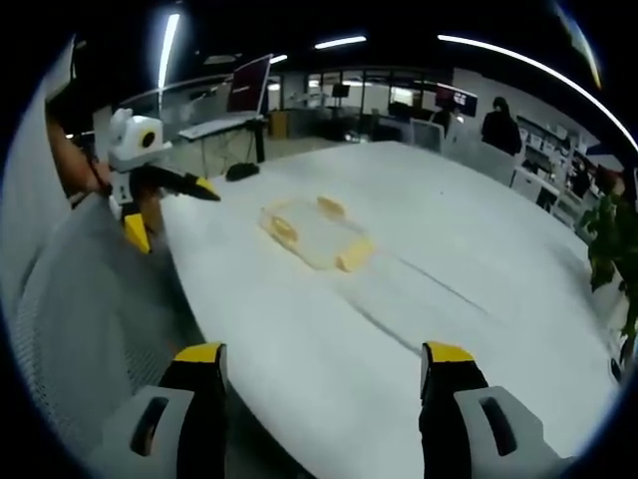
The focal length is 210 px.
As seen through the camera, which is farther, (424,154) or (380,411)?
(424,154)

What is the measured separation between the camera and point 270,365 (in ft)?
0.56

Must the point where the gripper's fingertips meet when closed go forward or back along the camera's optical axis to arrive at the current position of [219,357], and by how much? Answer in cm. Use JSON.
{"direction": "back", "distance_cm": 4.4}

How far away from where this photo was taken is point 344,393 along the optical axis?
0.495 feet

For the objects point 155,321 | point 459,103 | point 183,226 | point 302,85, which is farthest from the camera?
point 302,85

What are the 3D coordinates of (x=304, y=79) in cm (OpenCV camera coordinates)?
(-46.0, -429.0, 419.8)

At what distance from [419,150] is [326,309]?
106.3 centimetres

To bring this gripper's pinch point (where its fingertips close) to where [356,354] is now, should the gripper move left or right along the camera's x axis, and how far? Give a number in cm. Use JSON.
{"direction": "right", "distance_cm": 2.1}

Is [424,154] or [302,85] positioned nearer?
[424,154]

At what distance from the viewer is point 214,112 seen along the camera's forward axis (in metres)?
3.81

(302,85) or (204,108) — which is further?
(302,85)

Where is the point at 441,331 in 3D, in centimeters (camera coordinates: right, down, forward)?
(13.3, 9.6, 19.5)

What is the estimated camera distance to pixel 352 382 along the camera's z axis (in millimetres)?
159

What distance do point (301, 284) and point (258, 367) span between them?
4.38 inches

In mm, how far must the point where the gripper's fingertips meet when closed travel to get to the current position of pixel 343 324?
85

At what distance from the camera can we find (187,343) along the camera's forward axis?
17.5cm

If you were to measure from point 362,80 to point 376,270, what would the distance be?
518.7 cm

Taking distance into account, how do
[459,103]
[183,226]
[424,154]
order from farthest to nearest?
1. [459,103]
2. [424,154]
3. [183,226]

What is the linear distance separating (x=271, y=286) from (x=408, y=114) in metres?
4.55

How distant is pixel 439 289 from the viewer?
24.2cm

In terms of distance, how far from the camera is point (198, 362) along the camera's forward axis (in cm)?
7.6

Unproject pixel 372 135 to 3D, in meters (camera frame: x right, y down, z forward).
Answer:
(1.075, -2.371, 4.013)

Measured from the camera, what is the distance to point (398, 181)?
53.6cm

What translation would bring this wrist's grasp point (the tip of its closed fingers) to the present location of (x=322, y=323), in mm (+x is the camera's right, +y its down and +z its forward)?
(-11, 26, 81)

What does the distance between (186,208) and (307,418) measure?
46.0 cm

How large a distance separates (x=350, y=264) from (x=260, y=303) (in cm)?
12.3

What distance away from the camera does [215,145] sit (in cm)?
84.2
